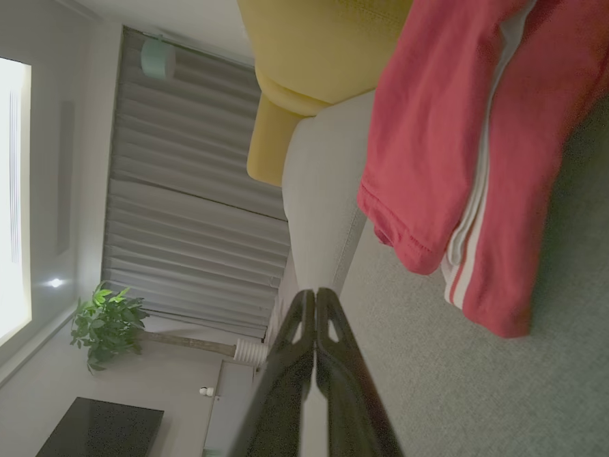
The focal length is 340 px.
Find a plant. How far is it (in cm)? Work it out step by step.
Pixel: (110, 315)
Edge pixels: (100, 370), (115, 293)
Size in pixels = √((115 − 100)² + (370 − 293)²) = 78 px
Physical size ≈ 76.3 cm
Distance = focal length × physical size / size in pixels = 340 × 76.3 / 78 = 332.6 cm
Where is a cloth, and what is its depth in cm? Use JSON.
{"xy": [486, 96], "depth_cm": 14.6}
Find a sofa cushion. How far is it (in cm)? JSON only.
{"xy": [331, 217], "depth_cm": 71.3}
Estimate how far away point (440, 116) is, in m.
0.188
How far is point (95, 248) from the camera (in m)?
3.845
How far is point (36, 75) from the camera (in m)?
2.587
